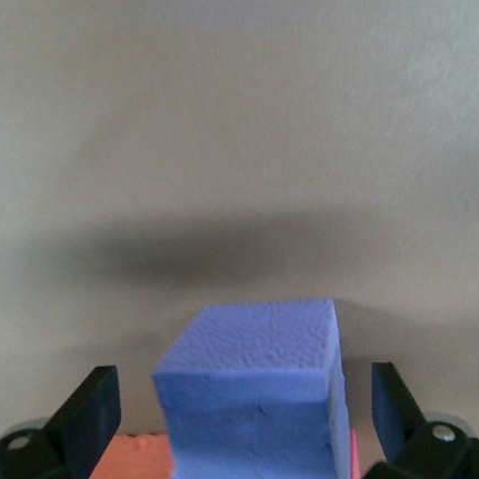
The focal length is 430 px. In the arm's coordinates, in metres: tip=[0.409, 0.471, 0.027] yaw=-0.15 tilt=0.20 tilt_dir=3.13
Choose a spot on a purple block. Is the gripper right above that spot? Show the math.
Purple block: pixel (248, 383)
Going straight down, the gripper lands at: (246, 370)
Error right in the image ≈ 0.010 m
Error up in the image ≈ 0.014 m (as if seen from straight overhead; perspective puts the point's pixel below the landing spot)
Image right, in the arm's axes = (cos(yaw), sin(yaw)) = (cos(-0.15), sin(-0.15)) = (0.989, -0.149)
Image up, in the arm's axes = (-sin(yaw), cos(yaw)) = (0.149, 0.989)
Move = error right * image right + error up * image up = 0.010 * (0.989, -0.149) + 0.014 * (0.149, 0.989) = (0.012, 0.012) m
Target = tip + move = (0.409, 0.471) + (0.012, 0.012) = (0.421, 0.483) m
Length of the move = sqrt(0.012^2 + 0.012^2) = 0.017 m
Lined up (within 0.02 m)? 0.017 < 0.02, so yes
